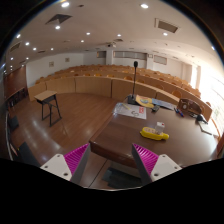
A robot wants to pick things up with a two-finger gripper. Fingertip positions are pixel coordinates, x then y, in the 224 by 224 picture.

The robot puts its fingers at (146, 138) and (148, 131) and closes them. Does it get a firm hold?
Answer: No

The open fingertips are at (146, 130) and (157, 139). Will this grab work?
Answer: No

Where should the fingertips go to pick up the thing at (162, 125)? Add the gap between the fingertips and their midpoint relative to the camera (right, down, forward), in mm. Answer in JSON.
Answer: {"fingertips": [[152, 127], [165, 130]], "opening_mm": 83, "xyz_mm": [270, 99, 443]}

